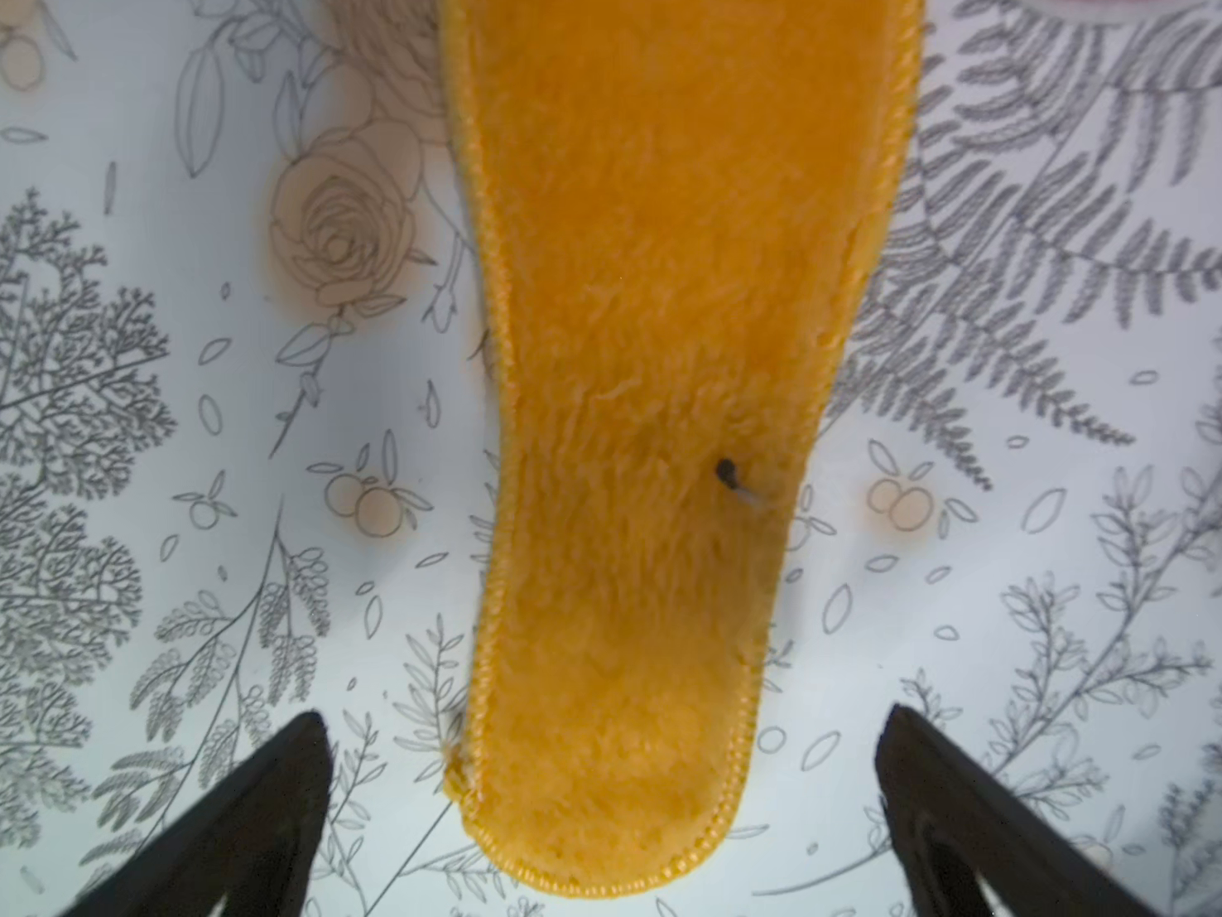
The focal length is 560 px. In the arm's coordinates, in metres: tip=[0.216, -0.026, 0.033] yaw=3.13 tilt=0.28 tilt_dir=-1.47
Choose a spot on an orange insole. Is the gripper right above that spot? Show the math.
Orange insole: at (674, 267)
Where the gripper would land: (605, 670)
Error right in the picture: about 0.012 m
Error up in the picture: about 0.075 m
Picture right, in the arm's axes = (cos(yaw), sin(yaw)) = (cos(3.13), sin(3.13)) = (-1.000, 0.012)
Picture up, in the arm's axes = (-sin(yaw), cos(yaw)) = (-0.012, -1.000)
Move = error right * picture right + error up * picture up = 0.012 * (-1.000, 0.012) + 0.075 * (-0.012, -1.000) = (-0.013, -0.075) m
Goal = tip + move = (0.216, -0.026) + (-0.013, -0.075) = (0.203, -0.101) m
Distance to move = sqrt((-0.013)^2 + (-0.075)^2) = 0.076 m
Lined up (within 0.02 m)? 0.076 >= 0.02, so no
